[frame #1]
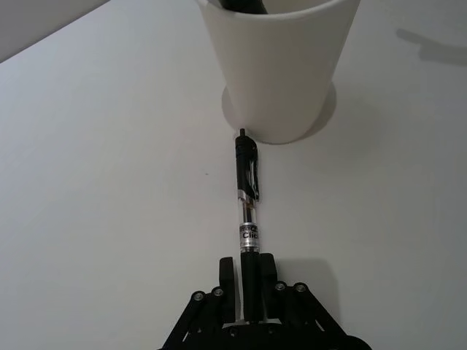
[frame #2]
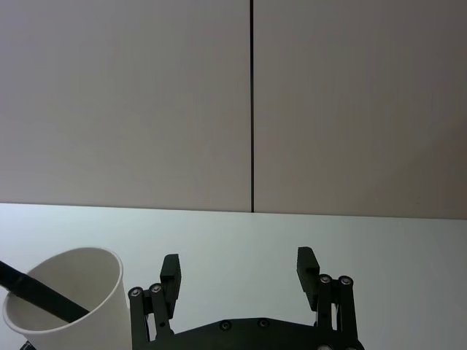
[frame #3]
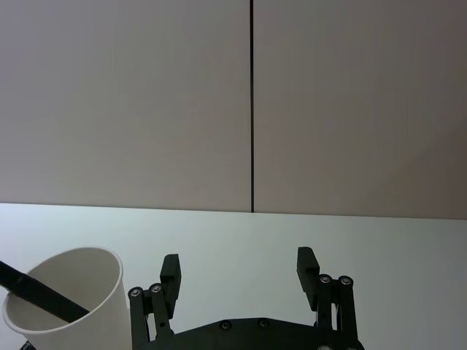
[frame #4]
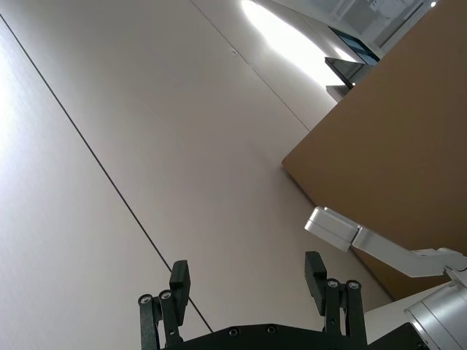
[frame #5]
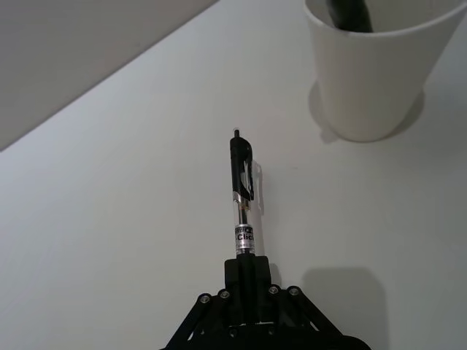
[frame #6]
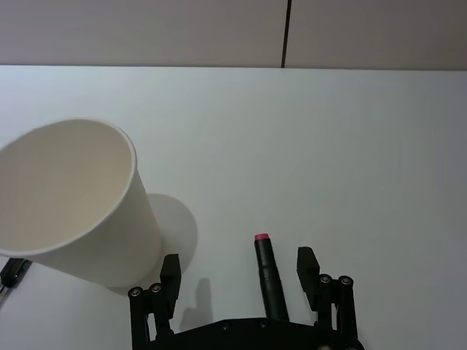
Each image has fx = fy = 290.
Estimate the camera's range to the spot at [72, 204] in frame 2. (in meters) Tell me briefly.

I'd estimate 0.539 m.

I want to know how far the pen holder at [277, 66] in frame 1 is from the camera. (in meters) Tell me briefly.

Around 0.136 m.

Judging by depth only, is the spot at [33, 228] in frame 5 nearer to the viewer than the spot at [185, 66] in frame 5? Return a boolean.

True

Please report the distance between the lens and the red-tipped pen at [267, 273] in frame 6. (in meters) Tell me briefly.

Roughly 0.216 m.

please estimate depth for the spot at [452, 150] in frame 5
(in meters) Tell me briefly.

0.208 m from the camera.

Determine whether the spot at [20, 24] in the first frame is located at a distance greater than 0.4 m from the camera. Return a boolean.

False

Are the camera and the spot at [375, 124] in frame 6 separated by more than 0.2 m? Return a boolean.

True

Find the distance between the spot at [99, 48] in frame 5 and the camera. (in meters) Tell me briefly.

That's 0.340 m.

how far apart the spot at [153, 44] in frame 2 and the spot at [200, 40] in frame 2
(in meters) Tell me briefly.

Around 0.065 m, point to point.

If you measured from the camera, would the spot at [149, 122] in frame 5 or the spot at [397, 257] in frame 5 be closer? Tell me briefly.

That would be the spot at [397, 257] in frame 5.

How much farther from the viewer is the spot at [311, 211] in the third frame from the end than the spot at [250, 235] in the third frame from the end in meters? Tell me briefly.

I'd say 0.193 m.

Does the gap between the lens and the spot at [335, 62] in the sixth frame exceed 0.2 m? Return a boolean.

True

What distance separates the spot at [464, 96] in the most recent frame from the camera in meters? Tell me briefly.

Looks like 0.334 m.

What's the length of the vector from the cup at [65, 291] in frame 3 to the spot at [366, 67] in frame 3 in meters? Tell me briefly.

Approximately 0.426 m.

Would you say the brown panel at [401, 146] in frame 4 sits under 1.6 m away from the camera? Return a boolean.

True

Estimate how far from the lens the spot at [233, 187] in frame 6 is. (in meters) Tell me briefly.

0.281 m.

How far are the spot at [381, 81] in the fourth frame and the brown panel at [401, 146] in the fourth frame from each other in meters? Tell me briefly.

Roughly 0.175 m.

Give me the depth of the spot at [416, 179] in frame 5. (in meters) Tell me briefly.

Approximately 0.205 m.

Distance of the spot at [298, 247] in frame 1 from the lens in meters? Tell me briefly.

Depth: 0.178 m.

